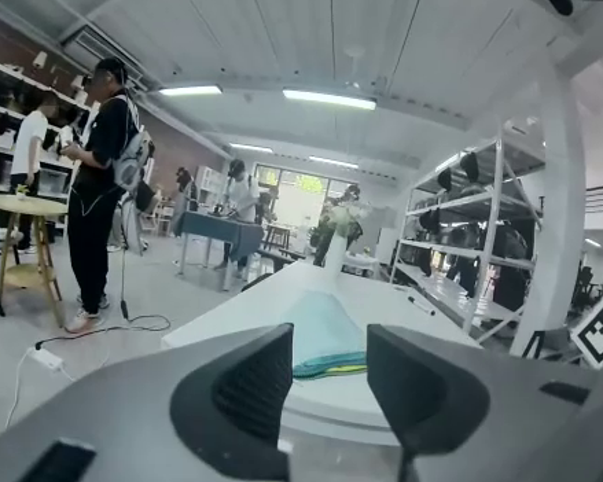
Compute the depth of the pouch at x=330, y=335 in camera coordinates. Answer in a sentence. In camera coordinates, the pouch at x=330, y=335 has a depth of 0.32 meters.
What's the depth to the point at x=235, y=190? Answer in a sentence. Measured from the camera, the point at x=235, y=190 is 2.77 meters away.
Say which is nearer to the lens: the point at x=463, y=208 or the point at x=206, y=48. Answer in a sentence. Comparing how far the point at x=463, y=208 and the point at x=206, y=48 are from the camera, the nearer is the point at x=463, y=208.
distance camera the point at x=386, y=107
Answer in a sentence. In this image, the depth of the point at x=386, y=107 is roughly 2.31 meters.
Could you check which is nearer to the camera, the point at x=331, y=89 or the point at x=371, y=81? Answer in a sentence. Of the point at x=331, y=89 and the point at x=371, y=81, the camera is closer to the point at x=371, y=81.
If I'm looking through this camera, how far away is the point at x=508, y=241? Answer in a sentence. Looking through the camera, the point at x=508, y=241 is about 1.04 meters away.
